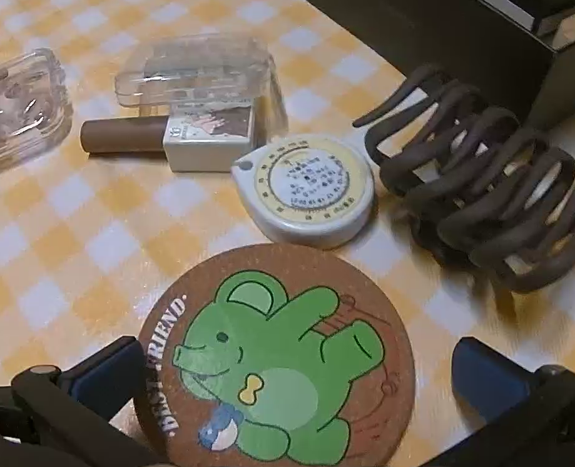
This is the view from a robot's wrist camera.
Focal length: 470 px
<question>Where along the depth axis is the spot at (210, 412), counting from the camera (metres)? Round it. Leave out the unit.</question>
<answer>0.14</answer>
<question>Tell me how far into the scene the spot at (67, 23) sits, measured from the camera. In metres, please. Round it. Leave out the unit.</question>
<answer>0.26</answer>
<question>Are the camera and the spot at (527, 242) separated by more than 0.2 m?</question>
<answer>no</answer>
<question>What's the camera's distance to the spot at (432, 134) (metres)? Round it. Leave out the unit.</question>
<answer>0.16</answer>
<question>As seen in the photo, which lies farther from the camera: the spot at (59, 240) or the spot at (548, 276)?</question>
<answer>spot at (59, 240)</answer>
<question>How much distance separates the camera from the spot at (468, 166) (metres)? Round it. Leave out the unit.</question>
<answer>0.15</answer>
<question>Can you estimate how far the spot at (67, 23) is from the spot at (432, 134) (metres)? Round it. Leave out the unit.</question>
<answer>0.24</answer>
